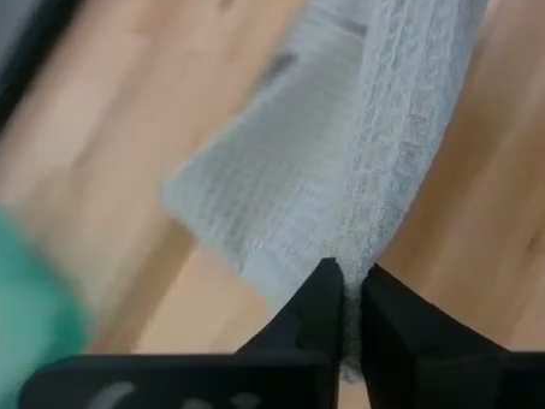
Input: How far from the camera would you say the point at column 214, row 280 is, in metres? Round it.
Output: 0.24 m
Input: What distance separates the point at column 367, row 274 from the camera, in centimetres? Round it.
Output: 9 cm
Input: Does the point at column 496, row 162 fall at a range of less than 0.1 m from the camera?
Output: No
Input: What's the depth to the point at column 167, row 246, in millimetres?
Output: 256 mm
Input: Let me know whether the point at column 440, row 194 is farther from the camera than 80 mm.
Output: Yes
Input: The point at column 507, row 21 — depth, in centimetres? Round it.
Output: 19 cm
